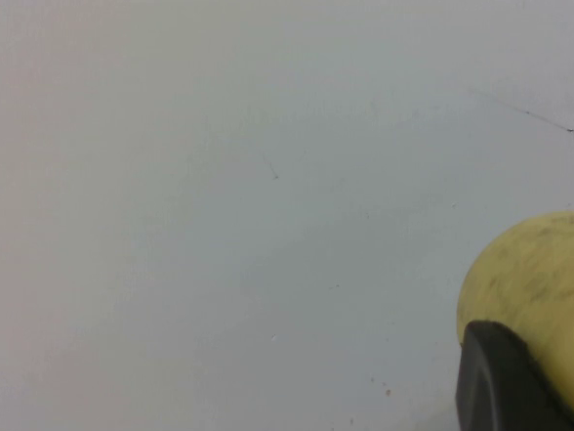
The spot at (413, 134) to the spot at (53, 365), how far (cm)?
The distance is about 33.9 centimeters.
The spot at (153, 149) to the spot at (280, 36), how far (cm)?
The distance is about 12.9 centimeters.
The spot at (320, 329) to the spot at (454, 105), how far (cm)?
The distance is about 22.4 centimeters.
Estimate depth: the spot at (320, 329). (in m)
The camera is 0.509 meters from the spot at (320, 329).
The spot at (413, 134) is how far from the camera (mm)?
I'd say 503 millimeters.
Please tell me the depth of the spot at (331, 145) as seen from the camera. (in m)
Depth: 0.484 meters.
